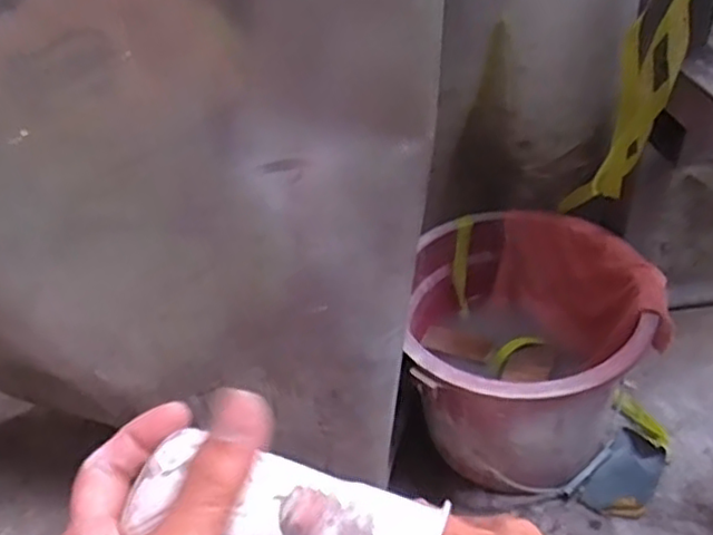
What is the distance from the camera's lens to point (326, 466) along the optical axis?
69.5cm

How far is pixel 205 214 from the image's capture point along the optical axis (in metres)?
0.60

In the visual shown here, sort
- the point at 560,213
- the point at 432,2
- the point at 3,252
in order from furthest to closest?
the point at 560,213, the point at 3,252, the point at 432,2

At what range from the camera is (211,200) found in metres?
0.60

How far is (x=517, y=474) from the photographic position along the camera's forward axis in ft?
2.56

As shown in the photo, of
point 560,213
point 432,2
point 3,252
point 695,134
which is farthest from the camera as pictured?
point 560,213

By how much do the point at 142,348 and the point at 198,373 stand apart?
5.5cm

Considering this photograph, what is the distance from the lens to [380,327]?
2.131 feet

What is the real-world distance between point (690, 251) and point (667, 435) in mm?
277

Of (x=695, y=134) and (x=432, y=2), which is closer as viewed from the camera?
(x=432, y=2)

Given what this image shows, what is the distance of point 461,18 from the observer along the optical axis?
0.73 metres

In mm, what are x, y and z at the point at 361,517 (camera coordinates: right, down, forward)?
(2, 86, 251)

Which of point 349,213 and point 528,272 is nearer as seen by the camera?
point 349,213

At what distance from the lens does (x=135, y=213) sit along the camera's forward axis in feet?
1.94

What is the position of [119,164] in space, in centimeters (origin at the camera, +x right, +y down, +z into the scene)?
(-18.3, -8.0, 57.4)

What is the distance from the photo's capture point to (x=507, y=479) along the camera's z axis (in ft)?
2.52

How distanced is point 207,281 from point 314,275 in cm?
9.0

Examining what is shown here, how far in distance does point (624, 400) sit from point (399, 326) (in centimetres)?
39.1

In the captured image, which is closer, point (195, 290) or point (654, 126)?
point (195, 290)

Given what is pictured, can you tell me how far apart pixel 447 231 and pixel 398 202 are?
0.27 meters

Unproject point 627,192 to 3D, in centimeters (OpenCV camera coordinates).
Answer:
(30.9, -8.6, 82.0)

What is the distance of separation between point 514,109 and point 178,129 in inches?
13.88

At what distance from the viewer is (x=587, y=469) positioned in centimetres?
84.1
